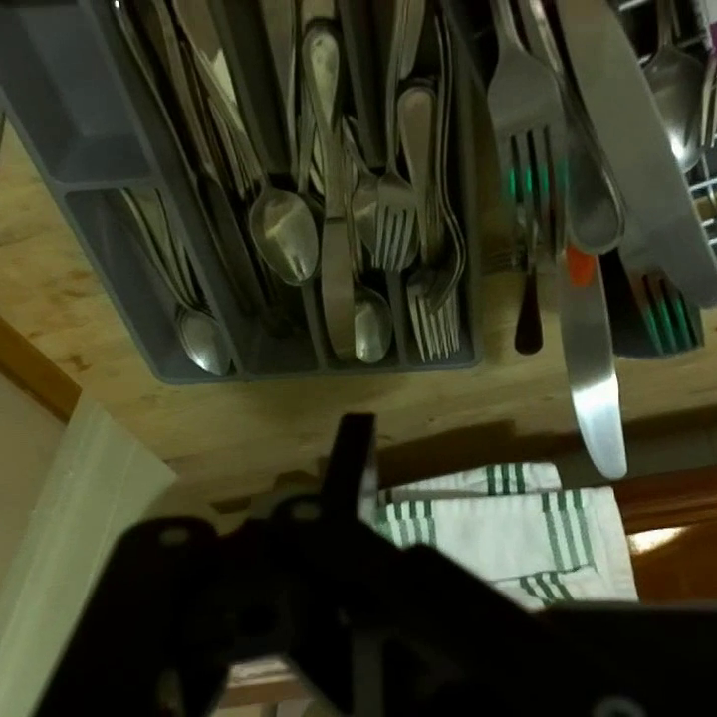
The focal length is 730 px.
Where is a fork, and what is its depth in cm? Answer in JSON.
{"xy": [526, 101], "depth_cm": 26.5}
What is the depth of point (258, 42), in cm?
40.1
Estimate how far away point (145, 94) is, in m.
0.409
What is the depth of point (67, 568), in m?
0.934
